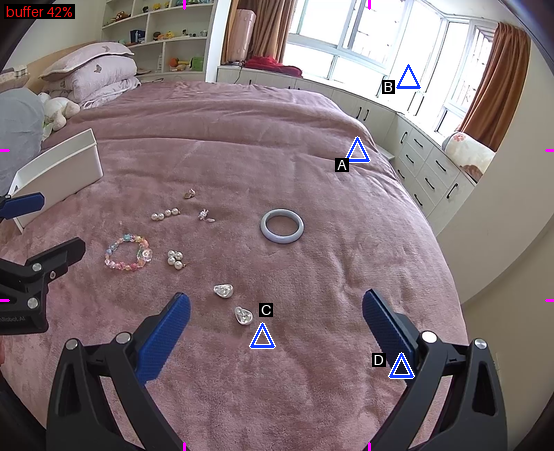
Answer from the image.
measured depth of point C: 0.235 m
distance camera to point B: 1.773 m
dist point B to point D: 3.097 m
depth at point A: 0.650 m
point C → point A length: 0.647 m
